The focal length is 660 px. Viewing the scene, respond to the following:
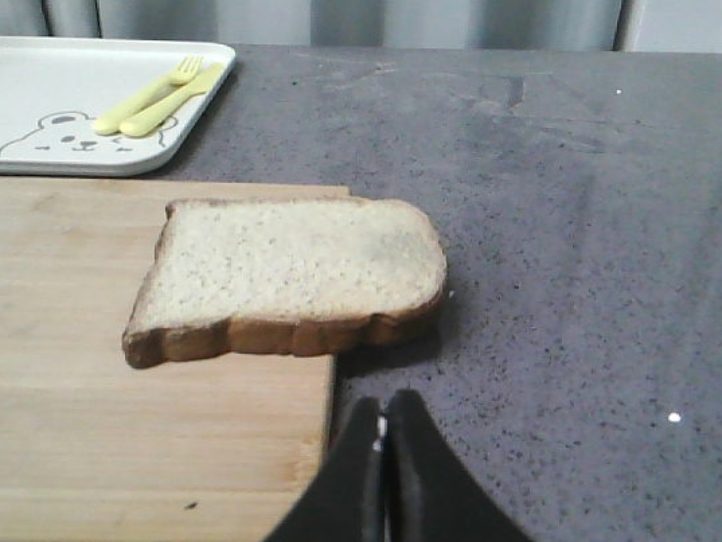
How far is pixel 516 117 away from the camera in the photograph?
547 mm

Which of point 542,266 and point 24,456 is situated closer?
point 24,456

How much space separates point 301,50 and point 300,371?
0.502m

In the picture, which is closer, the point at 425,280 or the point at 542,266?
the point at 425,280

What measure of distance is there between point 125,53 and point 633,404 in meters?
0.578

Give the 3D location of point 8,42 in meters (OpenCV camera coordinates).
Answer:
(-0.344, -0.224, 0.662)

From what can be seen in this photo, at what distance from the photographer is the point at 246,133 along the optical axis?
20.27 inches

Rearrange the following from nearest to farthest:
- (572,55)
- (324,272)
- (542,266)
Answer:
1. (324,272)
2. (542,266)
3. (572,55)

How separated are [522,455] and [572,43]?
0.602 metres

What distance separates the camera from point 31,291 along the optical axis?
0.320 metres

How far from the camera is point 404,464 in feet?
0.289

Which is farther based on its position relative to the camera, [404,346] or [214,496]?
[404,346]

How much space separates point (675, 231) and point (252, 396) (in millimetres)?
273

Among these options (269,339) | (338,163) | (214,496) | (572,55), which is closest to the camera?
(214,496)

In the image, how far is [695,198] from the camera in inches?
16.75

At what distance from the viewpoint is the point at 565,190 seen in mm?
438

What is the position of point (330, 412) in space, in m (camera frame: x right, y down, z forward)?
(-0.012, 0.056, 0.264)

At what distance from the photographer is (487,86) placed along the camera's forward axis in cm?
61.0

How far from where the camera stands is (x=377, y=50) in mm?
696

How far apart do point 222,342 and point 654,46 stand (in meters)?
0.637

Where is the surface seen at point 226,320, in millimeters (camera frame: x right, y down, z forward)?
(-55, 20, 274)

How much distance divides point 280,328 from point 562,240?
192 mm

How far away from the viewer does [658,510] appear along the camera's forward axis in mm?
235
